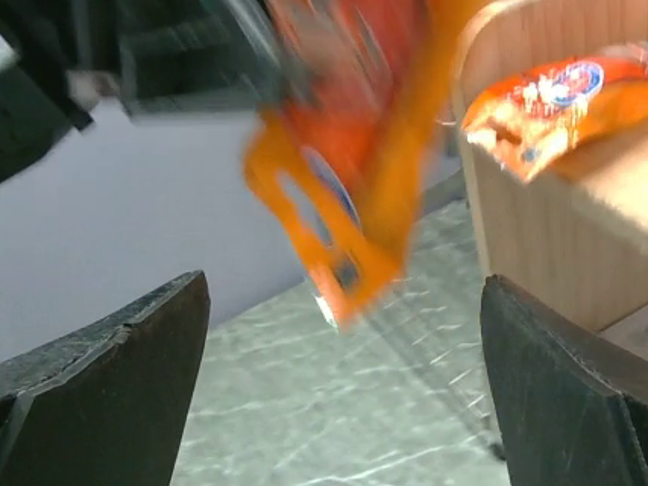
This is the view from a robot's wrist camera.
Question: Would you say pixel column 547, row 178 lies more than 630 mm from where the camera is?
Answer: no

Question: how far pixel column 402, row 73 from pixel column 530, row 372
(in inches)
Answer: 2.5 in

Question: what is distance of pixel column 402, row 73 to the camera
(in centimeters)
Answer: 12.0 cm

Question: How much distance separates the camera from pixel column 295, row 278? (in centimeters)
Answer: 99.8 cm

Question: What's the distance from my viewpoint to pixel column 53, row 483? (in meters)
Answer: 0.081 m

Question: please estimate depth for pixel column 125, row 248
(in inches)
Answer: 33.4 in

